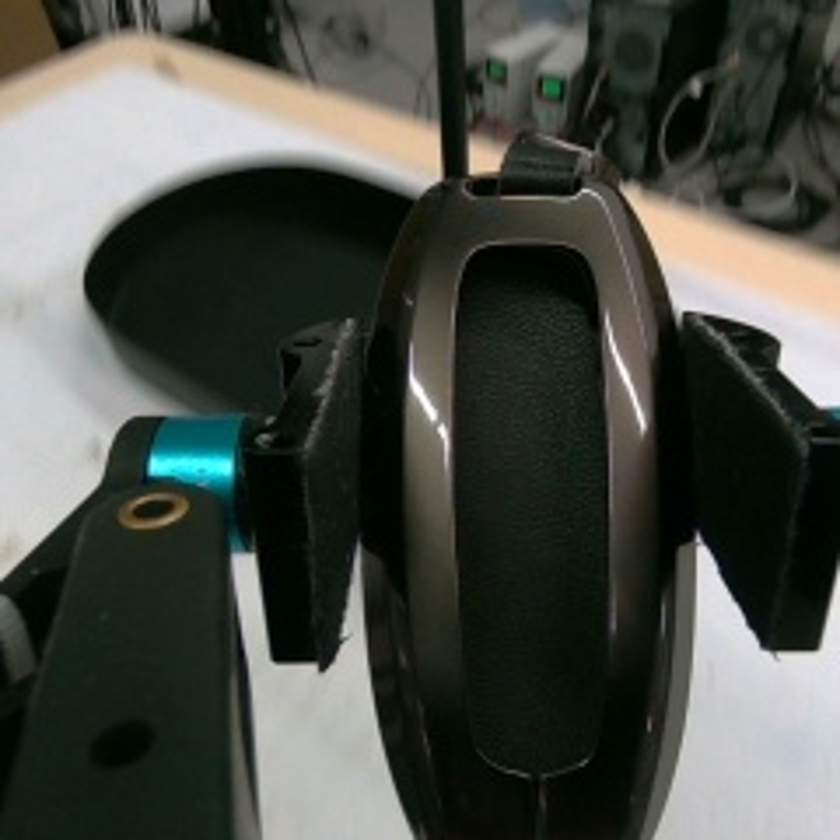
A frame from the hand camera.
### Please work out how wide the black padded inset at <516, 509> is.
1.8 centimetres.

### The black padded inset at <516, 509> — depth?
9.4 centimetres.

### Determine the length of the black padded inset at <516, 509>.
6.5 centimetres.

